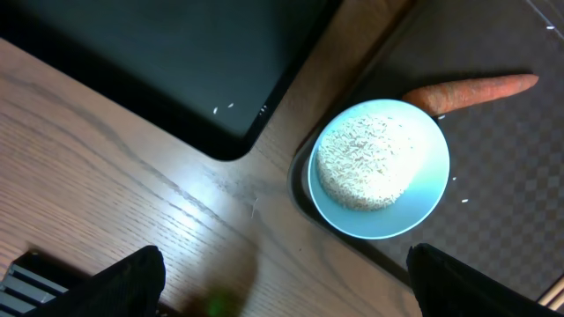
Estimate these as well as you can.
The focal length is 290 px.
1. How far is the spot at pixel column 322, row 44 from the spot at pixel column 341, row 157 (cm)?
10.5 centimeters
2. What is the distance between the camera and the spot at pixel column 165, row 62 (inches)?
10.0 inches
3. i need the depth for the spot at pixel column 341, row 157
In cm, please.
26.9 centimeters
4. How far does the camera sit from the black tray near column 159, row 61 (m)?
0.255 meters
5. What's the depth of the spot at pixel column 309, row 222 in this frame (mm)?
292 millimeters
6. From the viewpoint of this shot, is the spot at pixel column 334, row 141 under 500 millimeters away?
Yes
